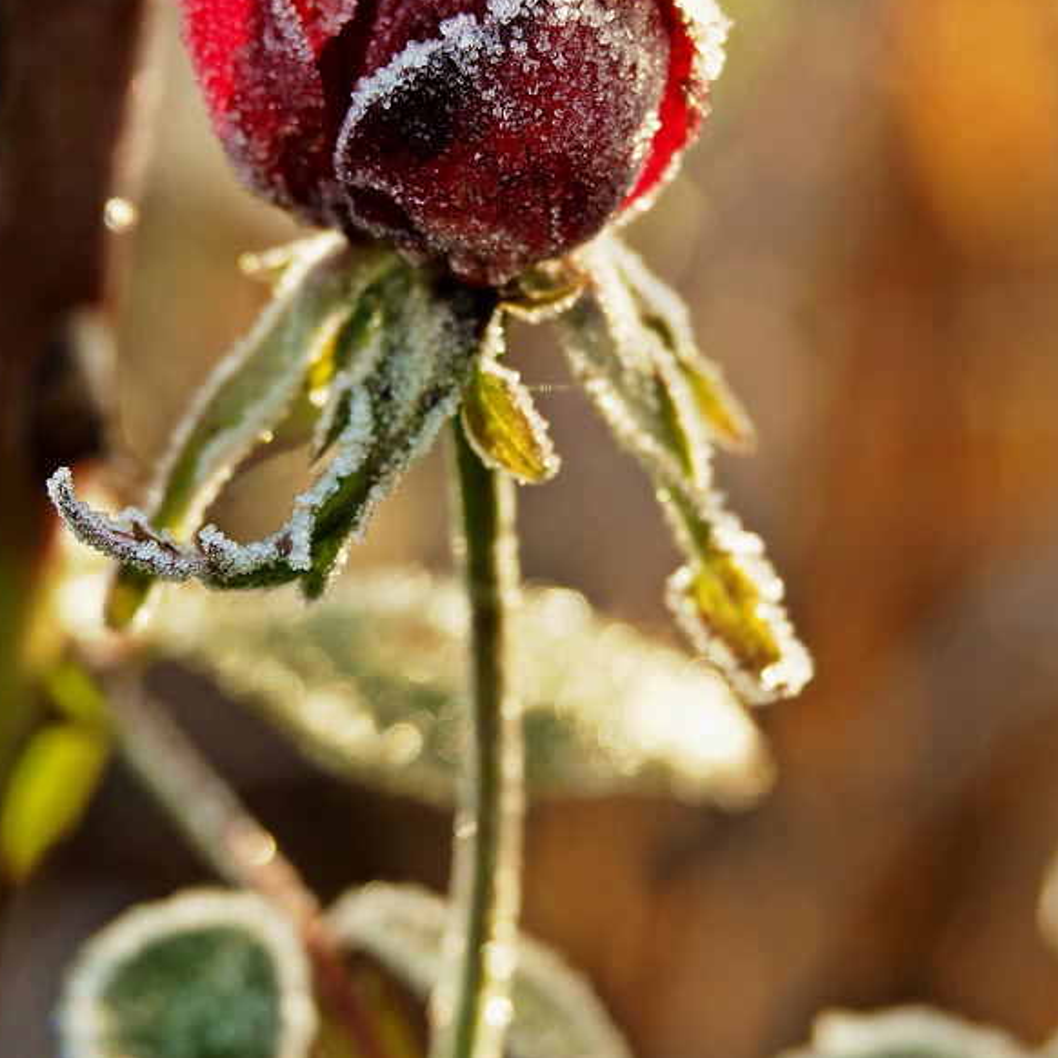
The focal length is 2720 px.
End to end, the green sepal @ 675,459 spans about 1.0 inches.
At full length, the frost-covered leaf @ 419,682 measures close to 1.8 inches.
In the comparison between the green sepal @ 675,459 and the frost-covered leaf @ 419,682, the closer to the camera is the green sepal.
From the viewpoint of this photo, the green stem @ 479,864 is 6.1 inches away.
